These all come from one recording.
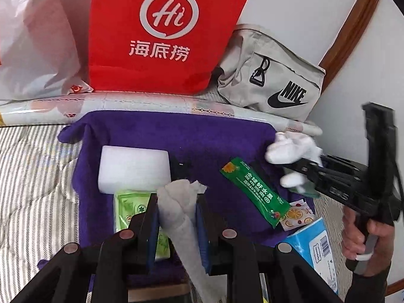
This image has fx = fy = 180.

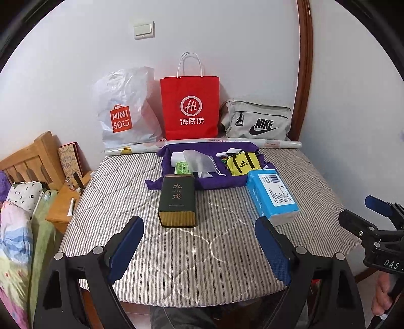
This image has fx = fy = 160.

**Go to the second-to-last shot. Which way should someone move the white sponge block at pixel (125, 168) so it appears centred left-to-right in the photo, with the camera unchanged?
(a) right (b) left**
a

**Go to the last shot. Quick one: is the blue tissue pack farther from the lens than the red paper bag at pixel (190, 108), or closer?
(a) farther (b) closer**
b

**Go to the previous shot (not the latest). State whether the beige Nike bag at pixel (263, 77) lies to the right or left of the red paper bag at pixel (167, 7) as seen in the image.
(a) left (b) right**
b

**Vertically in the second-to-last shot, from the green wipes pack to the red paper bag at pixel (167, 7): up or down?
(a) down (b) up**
b

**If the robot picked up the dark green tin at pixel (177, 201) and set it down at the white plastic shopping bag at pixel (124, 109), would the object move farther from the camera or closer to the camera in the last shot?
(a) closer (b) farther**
b

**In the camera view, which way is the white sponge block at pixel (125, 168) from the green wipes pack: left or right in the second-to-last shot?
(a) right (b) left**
b

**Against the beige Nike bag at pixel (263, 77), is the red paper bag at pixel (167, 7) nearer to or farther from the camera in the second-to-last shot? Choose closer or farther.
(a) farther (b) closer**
b

